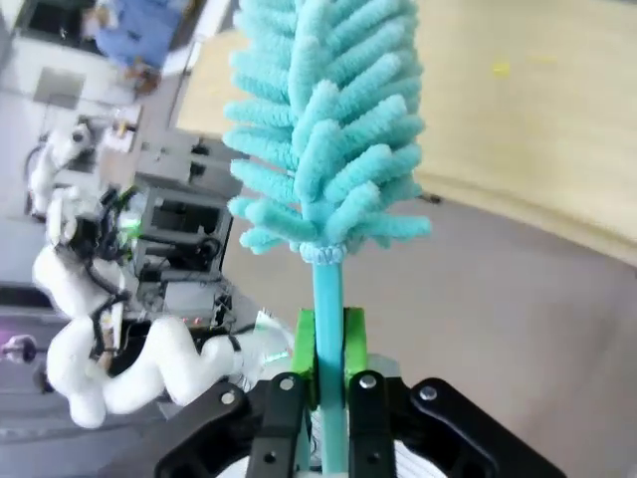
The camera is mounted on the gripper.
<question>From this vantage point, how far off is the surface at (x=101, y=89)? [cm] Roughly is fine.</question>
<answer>Around 463 centimeters</answer>
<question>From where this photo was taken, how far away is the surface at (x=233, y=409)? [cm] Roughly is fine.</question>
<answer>Around 9 centimeters</answer>
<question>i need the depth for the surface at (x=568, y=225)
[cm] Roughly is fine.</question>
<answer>Around 34 centimeters</answer>
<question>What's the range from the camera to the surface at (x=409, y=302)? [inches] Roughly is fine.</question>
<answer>Around 26 inches</answer>
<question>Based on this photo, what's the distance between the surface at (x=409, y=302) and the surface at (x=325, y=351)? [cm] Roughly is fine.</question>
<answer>Around 57 centimeters</answer>
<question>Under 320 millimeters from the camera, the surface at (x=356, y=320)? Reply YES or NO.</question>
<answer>YES</answer>
